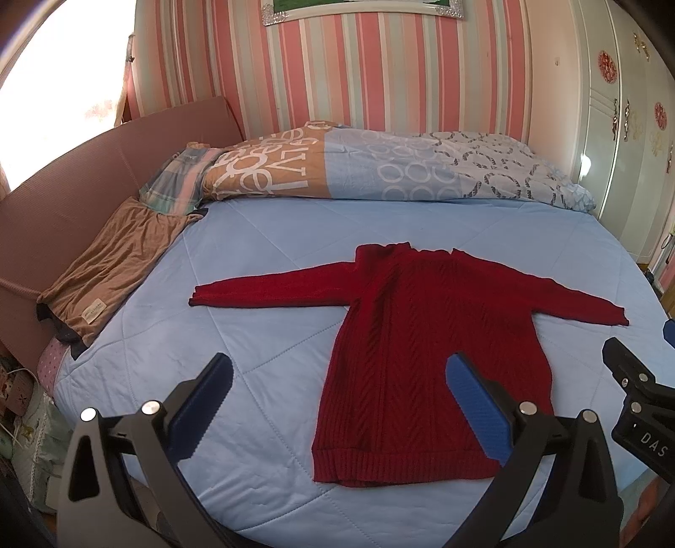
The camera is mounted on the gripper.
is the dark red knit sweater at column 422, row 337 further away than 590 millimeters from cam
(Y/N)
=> N
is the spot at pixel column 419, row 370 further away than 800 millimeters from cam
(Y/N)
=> N
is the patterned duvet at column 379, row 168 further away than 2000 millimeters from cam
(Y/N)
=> N
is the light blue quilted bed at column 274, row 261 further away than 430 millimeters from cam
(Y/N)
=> Y
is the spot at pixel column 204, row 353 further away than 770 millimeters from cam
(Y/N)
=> N
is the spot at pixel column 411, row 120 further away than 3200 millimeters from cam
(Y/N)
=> N
